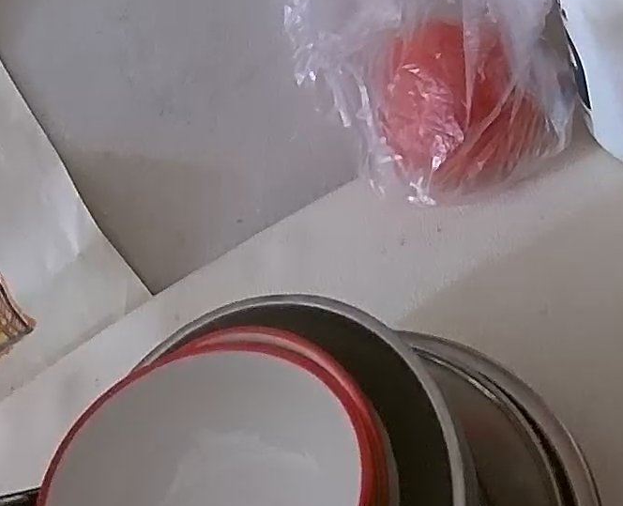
please estimate depth for pixel x=357, y=121
1) 6.1 inches 2) 12.5 inches
Answer: 2
please estimate depth for pixel x=472, y=479
1) 2.4 inches 2) 4.9 inches
Answer: 2
please estimate depth for pixel x=591, y=158
1) 26.7 inches 2) 11.3 inches 3) 17.4 inches
Answer: 2
please estimate depth for pixel x=494, y=266
1) 10.6 inches 2) 17.1 inches 3) 27.5 inches
Answer: 1
please estimate depth for pixel x=102, y=236
1) 13.0 inches 2) 7.6 inches
Answer: 1
please estimate depth for pixel x=490, y=66
1) 1.0 inches 2) 2.3 inches 3) 4.9 inches 4) 10.8 inches
Answer: 4
